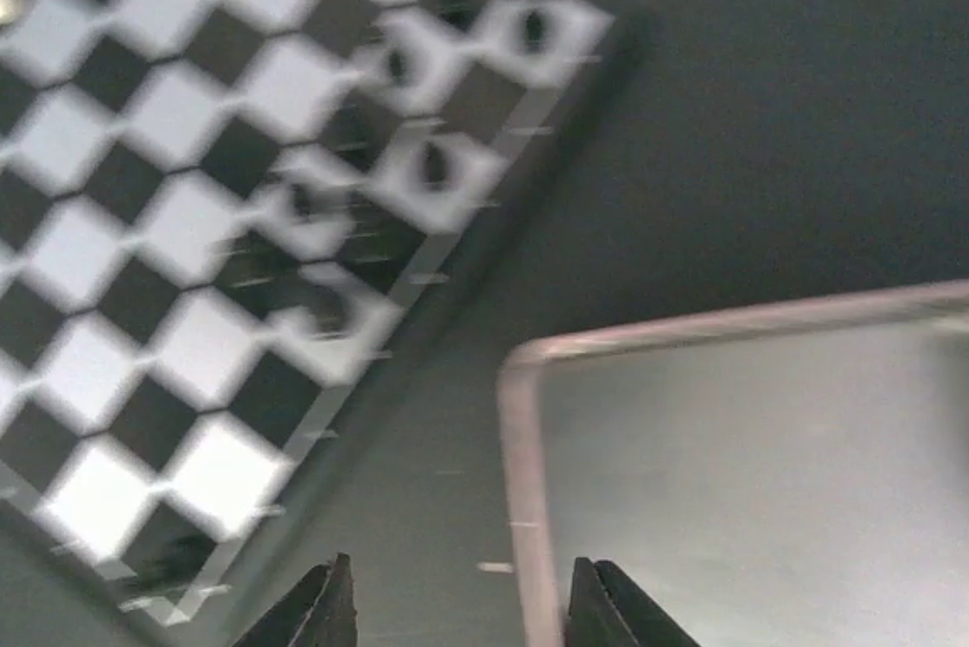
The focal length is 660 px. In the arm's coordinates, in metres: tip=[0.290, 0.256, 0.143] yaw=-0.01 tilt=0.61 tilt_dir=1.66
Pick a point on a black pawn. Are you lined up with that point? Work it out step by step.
Black pawn: pixel (434, 156)
Spot straight below the gripper: (489, 524)
Gap right in the image ≈ -0.016 m
Gap up in the image ≈ 0.127 m
Image right, in the arm's axes = (cos(yaw), sin(yaw)) = (cos(-0.01), sin(-0.01)) = (1.000, -0.010)
Image up, in the arm's axes = (-sin(yaw), cos(yaw)) = (0.010, 1.000)
Move = gap right × image right + gap up × image up = -0.016 × (1.000, -0.010) + 0.127 × (0.010, 1.000) = (-0.015, 0.127) m
Goal = tip + move = (0.290, 0.256) + (-0.015, 0.127) = (0.275, 0.383) m
Distance to move = √((-0.015)² + 0.127²) = 0.128 m
Lined up (within 0.02 m)? 0.128 ≥ 0.02, so no
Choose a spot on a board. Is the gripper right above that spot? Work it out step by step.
Board: pixel (198, 176)
Spot straight below the gripper: (489, 524)
Gap right in the image ≈ -0.103 m
Gap up in the image ≈ 0.125 m
Image right, in the arm's axes = (cos(yaw), sin(yaw)) = (cos(-0.01), sin(-0.01)) = (1.000, -0.010)
Image up, in the arm's axes = (-sin(yaw), cos(yaw)) = (0.010, 1.000)
Move = gap right × image right + gap up × image up = -0.103 × (1.000, -0.010) + 0.125 × (0.010, 1.000) = (-0.102, 0.126) m
Goal = tip + move = (0.290, 0.256) + (-0.102, 0.126) = (0.188, 0.382) m
Distance to move = √((-0.102)² + 0.126²) = 0.162 m
Lined up (within 0.02 m)? 0.162 ≥ 0.02, so no
